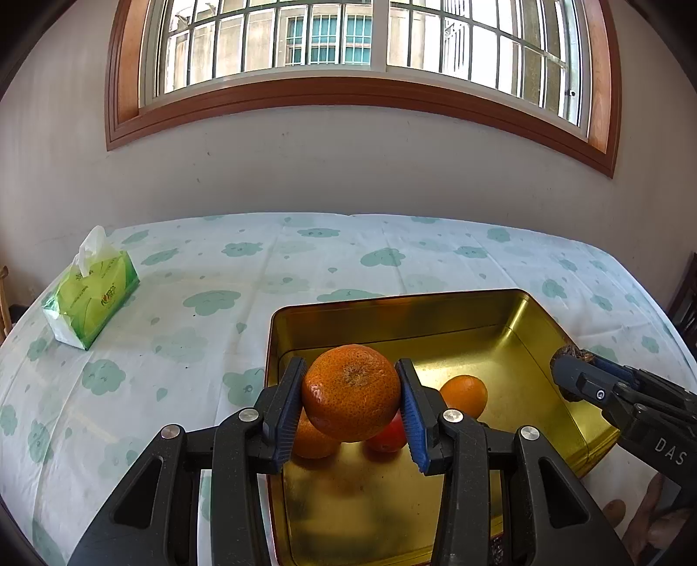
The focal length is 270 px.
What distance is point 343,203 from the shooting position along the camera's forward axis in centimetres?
59.8

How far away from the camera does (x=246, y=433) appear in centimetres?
7.0

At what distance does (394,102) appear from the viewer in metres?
0.453

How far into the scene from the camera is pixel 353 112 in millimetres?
476

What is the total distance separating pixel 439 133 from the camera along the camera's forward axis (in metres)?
0.496

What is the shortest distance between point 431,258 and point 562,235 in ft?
1.995

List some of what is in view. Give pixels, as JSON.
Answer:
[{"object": "window", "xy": [348, 44]}]

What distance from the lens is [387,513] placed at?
0.389ft

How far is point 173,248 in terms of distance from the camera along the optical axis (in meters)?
0.377

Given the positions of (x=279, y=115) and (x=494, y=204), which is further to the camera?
(x=494, y=204)

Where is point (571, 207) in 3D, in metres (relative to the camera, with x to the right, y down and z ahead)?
(0.664, -0.262, 0.564)

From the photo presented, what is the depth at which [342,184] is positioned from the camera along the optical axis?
0.571 metres

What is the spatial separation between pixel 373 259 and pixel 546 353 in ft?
0.800

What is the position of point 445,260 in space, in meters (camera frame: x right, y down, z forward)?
(0.139, -0.050, 0.369)

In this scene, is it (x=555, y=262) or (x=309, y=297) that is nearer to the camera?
(x=309, y=297)

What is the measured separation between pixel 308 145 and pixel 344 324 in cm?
47.5

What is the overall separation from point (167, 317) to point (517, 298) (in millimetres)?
368

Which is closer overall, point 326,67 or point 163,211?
point 326,67
